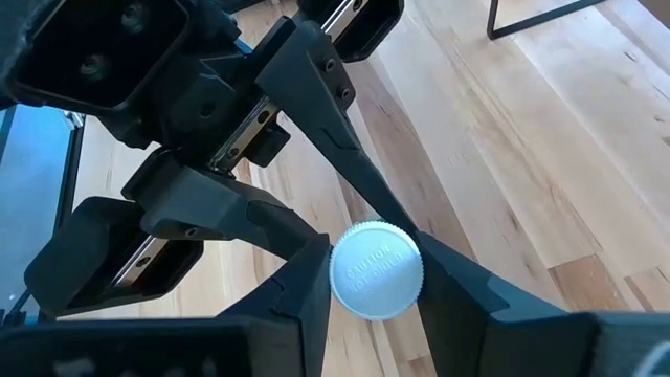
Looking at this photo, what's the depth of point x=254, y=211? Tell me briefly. Maybe 0.134 m.
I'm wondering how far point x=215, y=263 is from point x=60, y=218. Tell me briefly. 0.228 m or so.
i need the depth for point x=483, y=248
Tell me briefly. About 0.272 m from the camera.
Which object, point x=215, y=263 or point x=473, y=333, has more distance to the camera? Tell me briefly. Point x=215, y=263 lies farther out.
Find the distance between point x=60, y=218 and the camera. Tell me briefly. 0.397 m, roughly.
